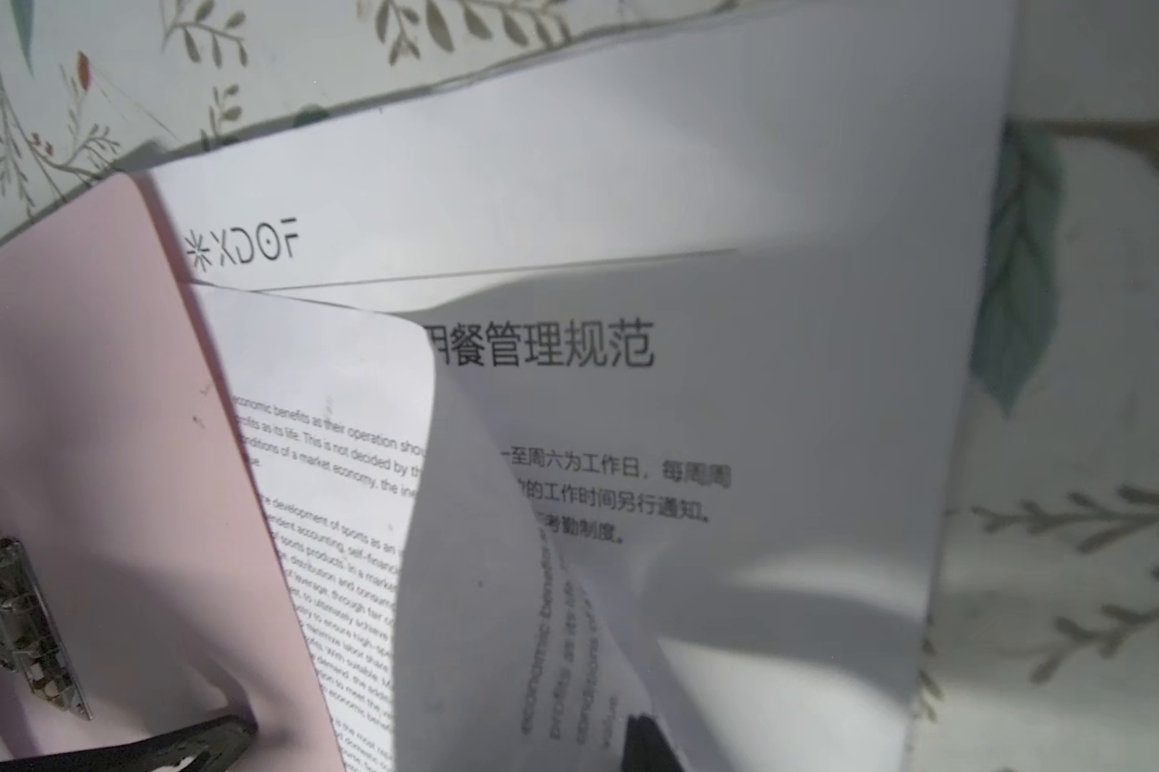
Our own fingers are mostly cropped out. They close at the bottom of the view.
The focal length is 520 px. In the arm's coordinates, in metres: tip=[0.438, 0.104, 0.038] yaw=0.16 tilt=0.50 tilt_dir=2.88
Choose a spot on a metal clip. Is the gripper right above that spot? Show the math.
Metal clip: pixel (0, 588)
Spot straight below the gripper: (604, 657)
Offset right in the image ≈ -0.316 m
Offset up in the image ≈ -0.057 m, after correcting for the viewing angle (in raw pixels, the point is above the landing spot)
Image right, in the arm's axes = (cos(yaw), sin(yaw)) = (cos(0.16), sin(0.16)) = (0.987, 0.159)
Image up, in the arm's axes = (-sin(yaw), cos(yaw)) = (-0.159, 0.987)
Move = offset right · image right + offset up · image up = -0.316 · (0.987, 0.159) + (-0.057) · (-0.159, 0.987) = (-0.303, -0.107) m
Goal = tip + move = (0.438, 0.104) + (-0.303, -0.107) = (0.135, -0.003) m
Length of the move = √((-0.303)² + (-0.107)²) = 0.321 m
Lined up (within 0.02 m)? 0.321 ≥ 0.02, so no
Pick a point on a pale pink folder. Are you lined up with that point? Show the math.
Pale pink folder: pixel (36, 396)
Spot straight below the gripper: (604, 657)
Offset right in the image ≈ -0.236 m
Offset up in the image ≈ 0.039 m
Image right, in the arm's axes = (cos(yaw), sin(yaw)) = (cos(0.16), sin(0.16)) = (0.987, 0.159)
Image up, in the arm's axes = (-sin(yaw), cos(yaw)) = (-0.159, 0.987)
Move = offset right · image right + offset up · image up = -0.236 · (0.987, 0.159) + 0.039 · (-0.159, 0.987) = (-0.239, 0.001) m
Goal = tip + move = (0.438, 0.104) + (-0.239, 0.001) = (0.199, 0.105) m
Length of the move = √((-0.239)² + 0.001²) = 0.239 m
Lined up (within 0.02 m)? 0.239 ≥ 0.02, so no
